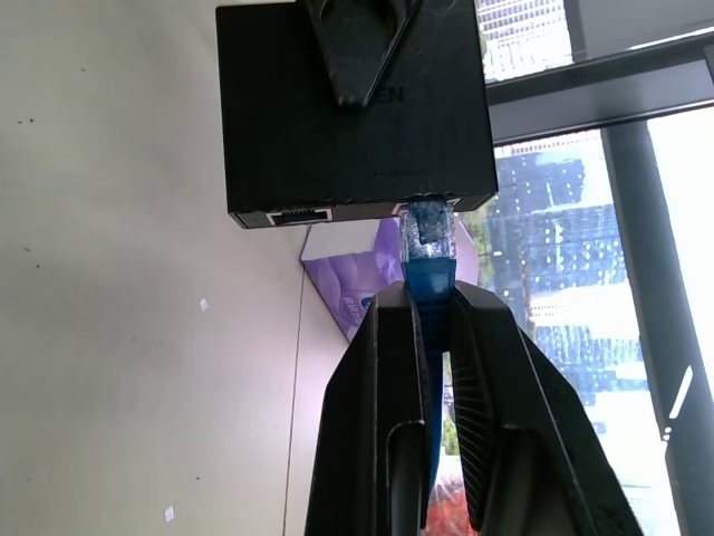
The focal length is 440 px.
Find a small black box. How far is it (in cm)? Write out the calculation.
Position in the image: (308, 159)
Opposite edges: (222, 118), (485, 100)
Span in pixels = sqrt((485 - 222)^2 + (118 - 100)^2) = 264 px
Real span ≈ 5.5 cm
Distance from the camera = focal length * real span / span in pixels = 440 * 5.5 / 264 = 9.2 cm
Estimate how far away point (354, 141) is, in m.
0.091
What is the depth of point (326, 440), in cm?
6.1
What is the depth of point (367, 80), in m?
0.087
